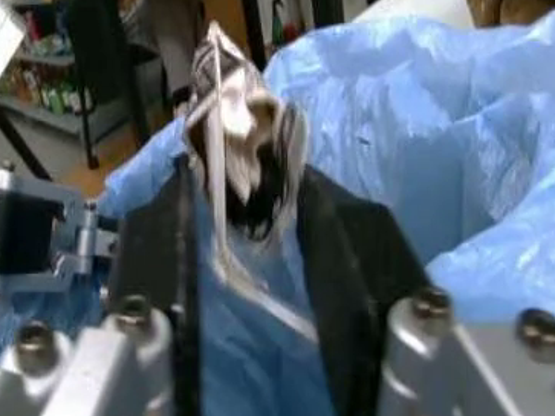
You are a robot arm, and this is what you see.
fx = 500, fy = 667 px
Straight-line distance, the surface at x=390, y=279 to the long flat foil packet at x=243, y=143 in meters? -> Approx. 0.048 m.
What distance is the long flat foil packet at x=243, y=143 from the camera at in meters? -> Approx. 0.130 m.
Is the surface at x=38, y=61 further away from the camera than the surface at x=2, y=299? -> Yes.
What's nearer the camera in this picture, the surface at x=390, y=279 or the surface at x=112, y=146? -> The surface at x=390, y=279.
The surface at x=542, y=158 — depth in meters? -> Approx. 0.154 m.
